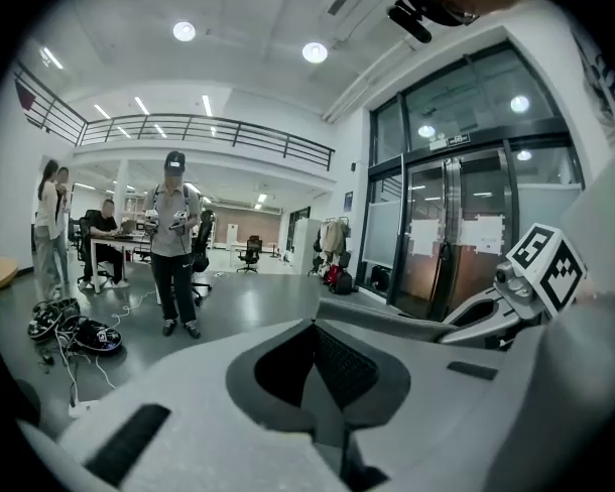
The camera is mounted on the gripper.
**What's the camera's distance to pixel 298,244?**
I'd estimate 483.3 centimetres.

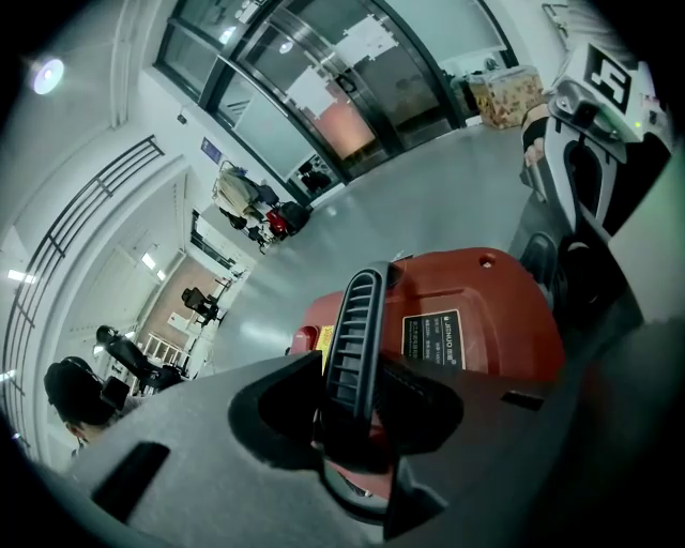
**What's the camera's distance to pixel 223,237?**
I'd estimate 298.6 centimetres.

